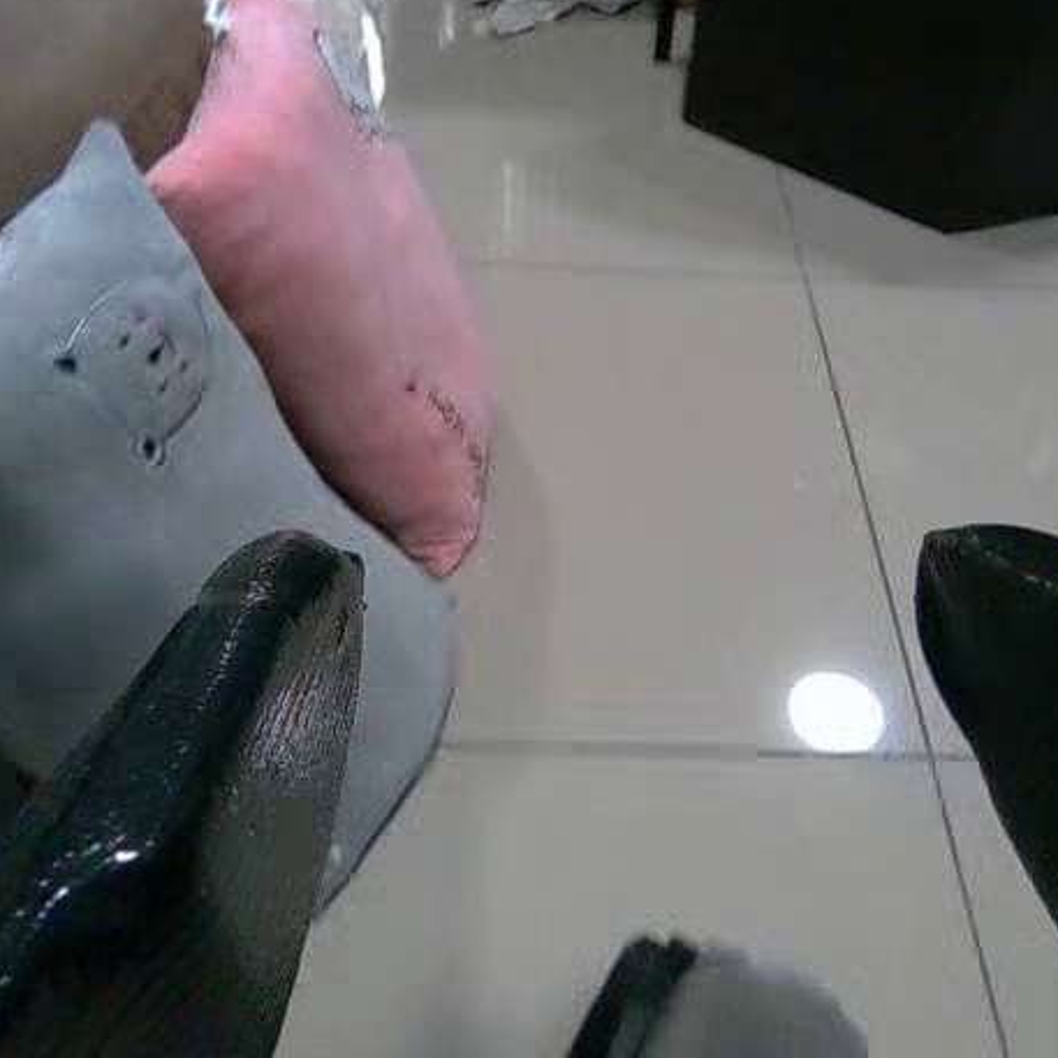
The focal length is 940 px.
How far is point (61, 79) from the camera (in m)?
0.476
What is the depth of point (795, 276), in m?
0.975
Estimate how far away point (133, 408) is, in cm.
39.8
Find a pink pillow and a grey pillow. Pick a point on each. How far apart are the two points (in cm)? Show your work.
Pink pillow: pixel (329, 272), depth ≈ 53.3 cm
Grey pillow: pixel (42, 480), depth ≈ 36.5 cm
Gap across the image ≈ 14.0 cm
Depth gap = 53.3 − 36.5 = 16.8 cm
Straight-line distance = √(gap across the image² + depth gap²) = √(14.0² + 16.8²) = 21.9 cm
